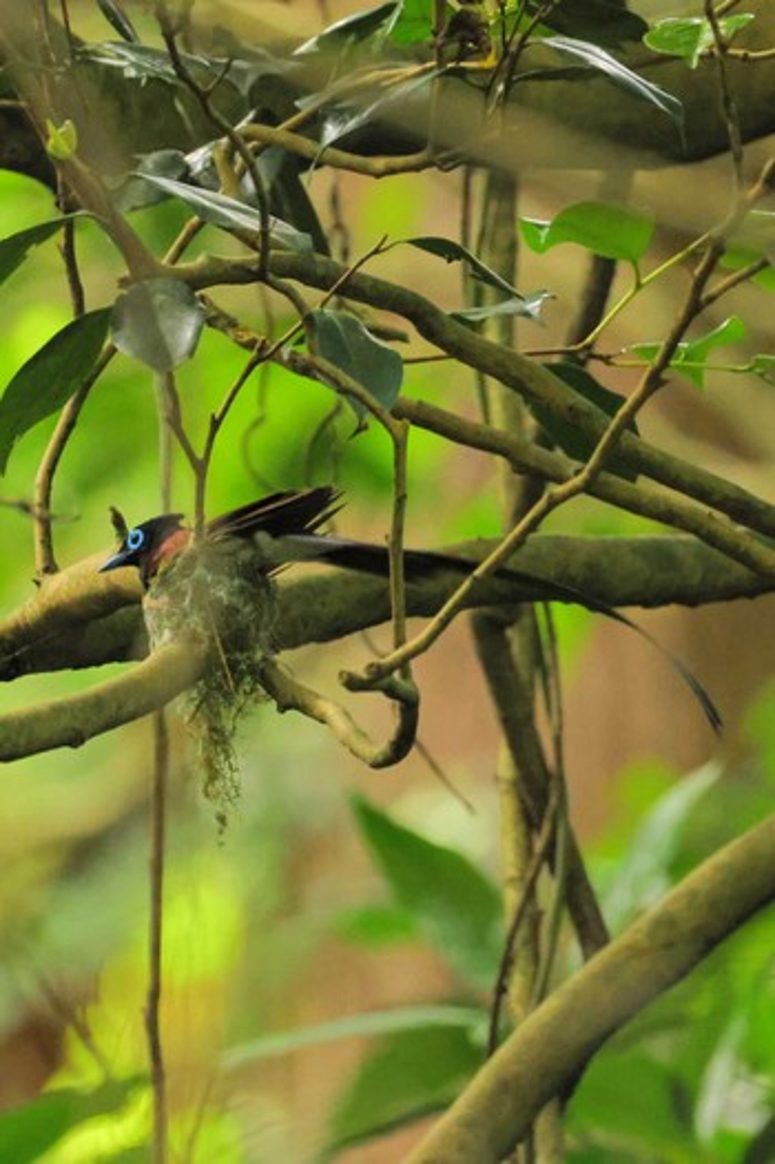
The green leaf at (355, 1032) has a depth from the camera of 2.1 metres.
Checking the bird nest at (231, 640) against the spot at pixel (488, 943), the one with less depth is the bird nest at (231, 640).
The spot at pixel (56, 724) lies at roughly 1.3 metres from the camera.
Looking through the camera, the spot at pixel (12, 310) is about 2.7 metres away.
